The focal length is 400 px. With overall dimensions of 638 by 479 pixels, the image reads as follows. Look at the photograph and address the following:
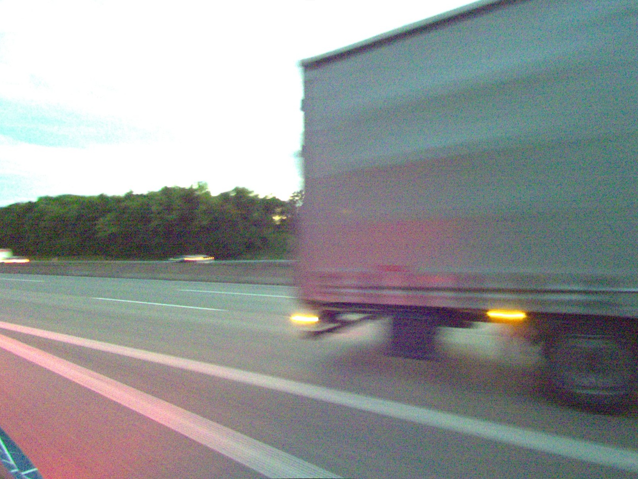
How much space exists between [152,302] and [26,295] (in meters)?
5.97

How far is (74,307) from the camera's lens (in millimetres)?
10743

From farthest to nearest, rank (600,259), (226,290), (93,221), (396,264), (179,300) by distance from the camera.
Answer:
(93,221) → (226,290) → (179,300) → (396,264) → (600,259)

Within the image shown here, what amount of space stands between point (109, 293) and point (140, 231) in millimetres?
61160

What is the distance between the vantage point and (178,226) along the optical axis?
235 ft

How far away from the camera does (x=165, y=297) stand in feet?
45.1

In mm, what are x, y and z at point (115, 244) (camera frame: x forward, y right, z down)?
(74746, -38581, 928)

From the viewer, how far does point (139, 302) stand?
11904mm

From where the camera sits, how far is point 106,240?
240 ft

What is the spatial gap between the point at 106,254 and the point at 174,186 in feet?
61.8

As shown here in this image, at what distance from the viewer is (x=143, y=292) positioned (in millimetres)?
15641

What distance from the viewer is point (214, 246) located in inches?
2705

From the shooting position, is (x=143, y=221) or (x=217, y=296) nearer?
(x=217, y=296)

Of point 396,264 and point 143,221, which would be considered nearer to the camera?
point 396,264

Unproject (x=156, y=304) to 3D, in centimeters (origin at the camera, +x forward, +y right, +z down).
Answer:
(1141, -468, 182)

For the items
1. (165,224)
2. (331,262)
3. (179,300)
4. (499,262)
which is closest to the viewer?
(499,262)

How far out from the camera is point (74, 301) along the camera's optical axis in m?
12.4

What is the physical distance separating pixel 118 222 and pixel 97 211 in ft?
17.0

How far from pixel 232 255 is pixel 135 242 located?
1794 centimetres

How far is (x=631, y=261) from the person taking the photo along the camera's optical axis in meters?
3.38

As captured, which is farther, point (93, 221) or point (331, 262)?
point (93, 221)

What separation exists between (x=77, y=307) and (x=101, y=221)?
7244 cm

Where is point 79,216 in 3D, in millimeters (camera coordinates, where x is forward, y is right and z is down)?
(78715, -47993, -4450)
